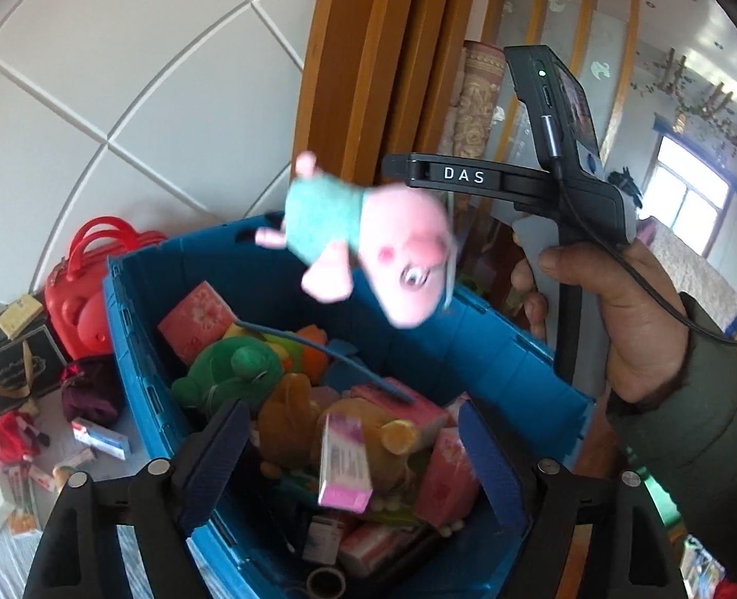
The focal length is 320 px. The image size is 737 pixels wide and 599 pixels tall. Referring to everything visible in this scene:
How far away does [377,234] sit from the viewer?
10.54 inches

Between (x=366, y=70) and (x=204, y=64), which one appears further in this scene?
(x=366, y=70)

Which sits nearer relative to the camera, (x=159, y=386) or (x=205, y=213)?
(x=159, y=386)

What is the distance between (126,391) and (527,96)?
1.252ft

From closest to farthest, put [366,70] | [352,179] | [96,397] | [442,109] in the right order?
[96,397]
[366,70]
[352,179]
[442,109]

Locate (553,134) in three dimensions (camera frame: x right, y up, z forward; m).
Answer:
(0.095, 0.085, 0.126)

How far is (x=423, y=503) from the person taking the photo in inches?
12.60

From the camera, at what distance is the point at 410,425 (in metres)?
0.28

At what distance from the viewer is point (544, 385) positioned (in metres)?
0.36

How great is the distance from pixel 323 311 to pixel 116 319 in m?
0.42

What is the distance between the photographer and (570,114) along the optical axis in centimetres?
11.7

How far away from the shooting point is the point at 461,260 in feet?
5.05

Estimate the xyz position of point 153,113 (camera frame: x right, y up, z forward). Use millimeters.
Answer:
(-426, 383, 448)

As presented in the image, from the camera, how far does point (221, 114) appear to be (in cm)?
56.4

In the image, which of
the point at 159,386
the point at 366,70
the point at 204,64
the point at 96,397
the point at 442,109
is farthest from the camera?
the point at 442,109

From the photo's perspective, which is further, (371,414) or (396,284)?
(371,414)

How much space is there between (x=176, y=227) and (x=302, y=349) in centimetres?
45.1

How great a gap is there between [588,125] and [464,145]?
1.07m

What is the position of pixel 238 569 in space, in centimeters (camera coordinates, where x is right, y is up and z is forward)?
(-7.9, -16.7, 13.0)

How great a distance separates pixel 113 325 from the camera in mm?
276

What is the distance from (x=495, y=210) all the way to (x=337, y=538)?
4.765 ft

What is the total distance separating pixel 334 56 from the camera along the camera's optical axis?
21.67 inches

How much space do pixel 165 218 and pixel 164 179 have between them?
96 millimetres
